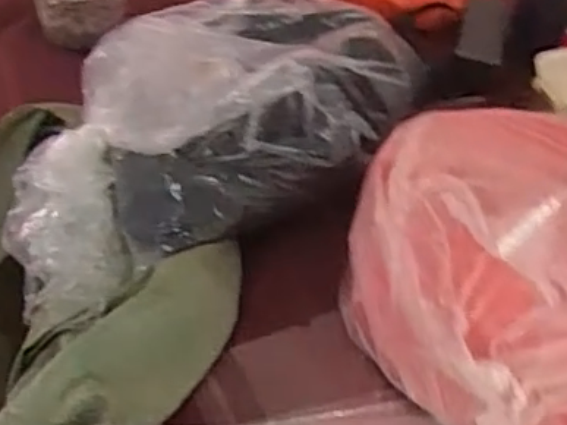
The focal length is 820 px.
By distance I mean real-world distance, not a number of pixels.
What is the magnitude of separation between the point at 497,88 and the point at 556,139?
0.186 meters

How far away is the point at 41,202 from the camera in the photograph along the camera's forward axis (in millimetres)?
668

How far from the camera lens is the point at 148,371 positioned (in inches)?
24.51

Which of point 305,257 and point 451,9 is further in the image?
point 451,9

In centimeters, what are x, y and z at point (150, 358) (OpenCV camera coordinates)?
(-10.1, 11.1, 62.3)

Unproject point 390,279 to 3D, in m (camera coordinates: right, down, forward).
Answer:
(0.073, 0.045, 0.562)

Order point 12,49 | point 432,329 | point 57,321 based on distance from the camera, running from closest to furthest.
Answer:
point 432,329
point 57,321
point 12,49

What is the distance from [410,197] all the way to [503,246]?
7.3 centimetres

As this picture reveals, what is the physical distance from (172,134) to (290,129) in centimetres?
9.8

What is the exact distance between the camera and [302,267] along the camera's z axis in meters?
0.685

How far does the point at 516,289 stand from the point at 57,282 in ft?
1.154

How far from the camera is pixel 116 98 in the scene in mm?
667

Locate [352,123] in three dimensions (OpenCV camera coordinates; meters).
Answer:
(0.059, -0.076, 0.699)

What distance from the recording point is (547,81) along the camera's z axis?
2.738 ft

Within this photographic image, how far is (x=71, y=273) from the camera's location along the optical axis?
2.136ft

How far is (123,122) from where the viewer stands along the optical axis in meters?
0.668

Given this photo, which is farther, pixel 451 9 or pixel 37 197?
pixel 451 9

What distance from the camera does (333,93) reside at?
2.278 ft

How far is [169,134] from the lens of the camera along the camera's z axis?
0.648m

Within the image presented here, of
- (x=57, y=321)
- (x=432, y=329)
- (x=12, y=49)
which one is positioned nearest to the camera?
(x=432, y=329)

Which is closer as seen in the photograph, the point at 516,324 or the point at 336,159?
the point at 516,324

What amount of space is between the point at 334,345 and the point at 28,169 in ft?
0.956

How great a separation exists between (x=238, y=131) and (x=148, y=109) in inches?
3.03
